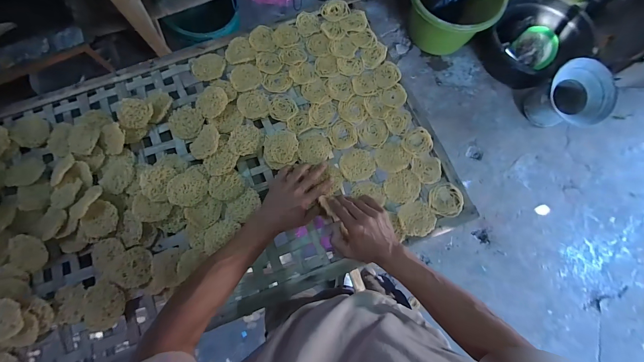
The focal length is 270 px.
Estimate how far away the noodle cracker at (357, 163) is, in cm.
57.7
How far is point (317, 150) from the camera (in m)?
0.583
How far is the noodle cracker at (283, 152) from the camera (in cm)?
57.9
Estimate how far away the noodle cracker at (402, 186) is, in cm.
56.6
